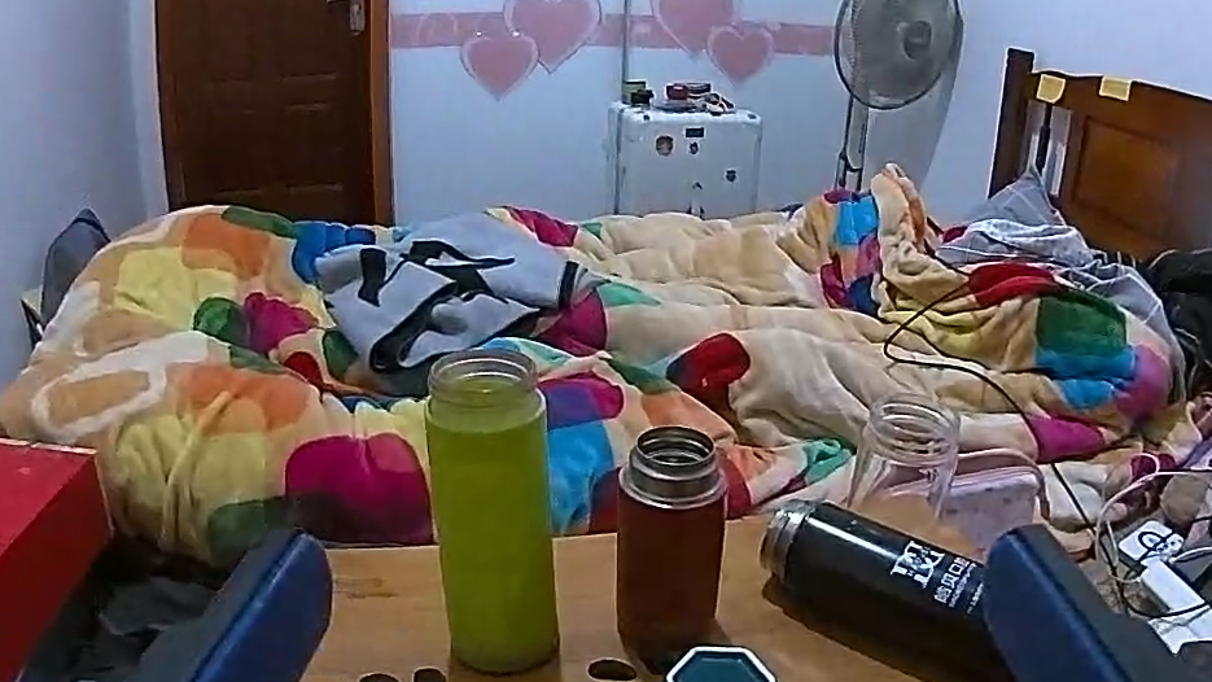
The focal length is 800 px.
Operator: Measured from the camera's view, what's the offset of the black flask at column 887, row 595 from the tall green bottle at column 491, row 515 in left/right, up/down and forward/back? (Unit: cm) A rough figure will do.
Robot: 22 cm right / 7 cm down / 5 cm forward
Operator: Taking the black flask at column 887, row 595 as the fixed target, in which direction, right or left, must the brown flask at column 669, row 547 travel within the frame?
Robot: right
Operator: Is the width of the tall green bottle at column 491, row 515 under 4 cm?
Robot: no
